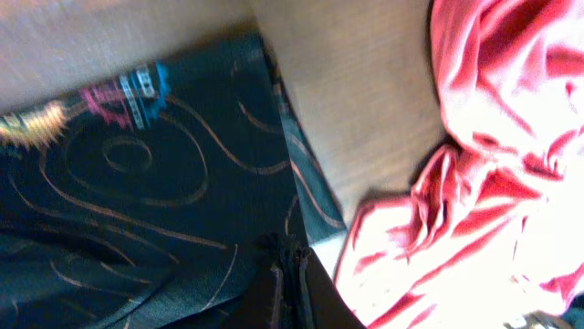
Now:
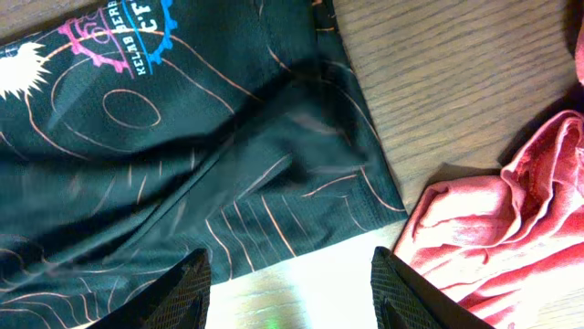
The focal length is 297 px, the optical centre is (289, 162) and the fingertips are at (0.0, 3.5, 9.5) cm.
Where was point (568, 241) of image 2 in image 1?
[462, 242]
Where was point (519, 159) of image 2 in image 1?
[422, 183]
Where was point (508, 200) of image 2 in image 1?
[417, 214]
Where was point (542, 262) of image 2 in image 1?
[448, 260]
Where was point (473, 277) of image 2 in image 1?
[402, 277]
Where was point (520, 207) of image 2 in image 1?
[426, 218]
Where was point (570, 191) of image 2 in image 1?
[456, 203]
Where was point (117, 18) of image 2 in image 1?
[126, 87]
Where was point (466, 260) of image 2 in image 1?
[394, 263]
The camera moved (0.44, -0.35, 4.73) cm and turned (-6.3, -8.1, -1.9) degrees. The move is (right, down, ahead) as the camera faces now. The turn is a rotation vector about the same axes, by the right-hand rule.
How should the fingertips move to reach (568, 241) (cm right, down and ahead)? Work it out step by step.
Same point in image 1: (462, 242)
Lens distortion: small
Without the rotation = (462, 242) rotated by (6.3, 8.1, 1.9) degrees = (516, 221)
Disparity in x = 516 - 568 = -52 px
Pixels from centre = 516 - 289 = 227 px
Depth = (focal length × move right - pixels from centre × move ahead) / disparity = (297 × 0.44 - 227 × 4.73) / (-52) = (130.68 - 1073.71) / (-52) = -943.03 / (-52) = 18.1 cm
Right of the camera ≈ 17.2 cm
Down from the camera ≈ 4.9 cm
From the fingertips = (right, down, depth) - fingertips = (17.2, 4.9, 18.1) - (0.0, 3.5, 9.5) = (17.2, 1.4, 8.6) cm
Between the fingers? no
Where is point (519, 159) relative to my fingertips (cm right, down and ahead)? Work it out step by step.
Same point in image 1: (422, 183)
Lens distortion: small
Without the rotation = (422, 183) rotated by (6.3, 8.1, 1.9) degrees = (475, 156)
Disparity in x = 475 - 519 = -44 px
Pixels from centre = 475 - 289 = 186 px
Depth = (focal length × move right - pixels from centre × move ahead) / disparity = (297 × 0.44 - 186 × 4.73) / (-44) = (130.68 - 879.78) / (-44) = -749.1 / (-44) = 17.0 cm
Right of the camera ≈ 13.4 cm
Down from the camera ≈ -0.2 cm
From the fingertips = (right, down, depth) - fingertips = (13.4, -0.2, 17.0) - (0.0, 3.5, 9.5) = (13.4, -3.7, 7.5) cm
Between the fingers? no
